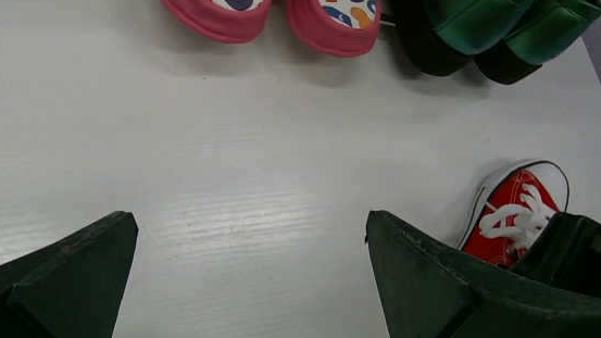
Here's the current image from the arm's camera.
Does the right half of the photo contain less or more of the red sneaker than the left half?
More
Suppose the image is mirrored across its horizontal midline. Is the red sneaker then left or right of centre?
Right
